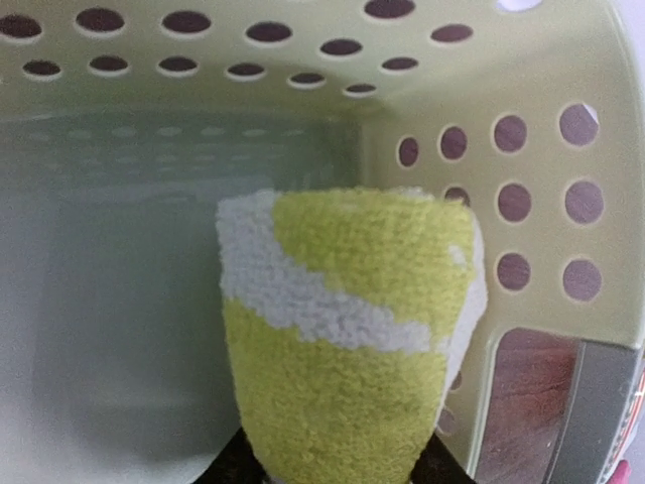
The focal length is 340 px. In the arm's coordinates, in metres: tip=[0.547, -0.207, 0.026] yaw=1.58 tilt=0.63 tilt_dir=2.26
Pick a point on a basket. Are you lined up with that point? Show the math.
Basket: pixel (146, 111)
Where the gripper would land, going straight down: (315, 409)
Gap right in the picture: about -0.050 m
Gap up in the picture: about 0.090 m
Picture right, in the arm's axes = (cos(yaw), sin(yaw)) = (cos(1.58), sin(1.58)) = (-0.009, 1.000)
Picture up, in the arm's axes = (-sin(yaw), cos(yaw)) = (-1.000, -0.009)
Move = gap right * picture right + gap up * picture up = -0.050 * (-0.009, 1.000) + 0.090 * (-1.000, -0.009) = (-0.090, -0.051) m
Target = tip + move = (0.547, -0.207) + (-0.090, -0.051) = (0.457, -0.258) m
Distance to move = sqrt((-0.090)^2 + (-0.051)^2) = 0.103 m
Lined up (within 0.02 m)? 0.103 >= 0.02, so no
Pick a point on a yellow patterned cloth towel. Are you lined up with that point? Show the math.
Yellow patterned cloth towel: pixel (355, 287)
Where the gripper would land, going straight down: (315, 409)
Gap right in the picture: about -0.016 m (measured in the arm's xy plane; from this camera angle, the point appears right of the landing spot)
Gap up in the picture: about 0.049 m
Picture right, in the arm's axes = (cos(yaw), sin(yaw)) = (cos(1.58), sin(1.58)) = (-0.009, 1.000)
Picture up, in the arm's axes = (-sin(yaw), cos(yaw)) = (-1.000, -0.009)
Move = gap right * picture right + gap up * picture up = -0.016 * (-0.009, 1.000) + 0.049 * (-1.000, -0.009) = (-0.049, -0.016) m
Target = tip + move = (0.547, -0.207) + (-0.049, -0.016) = (0.498, -0.223) m
Distance to move = sqrt((-0.049)^2 + (-0.016)^2) = 0.052 m
Lined up (within 0.02 m)? 0.052 >= 0.02, so no
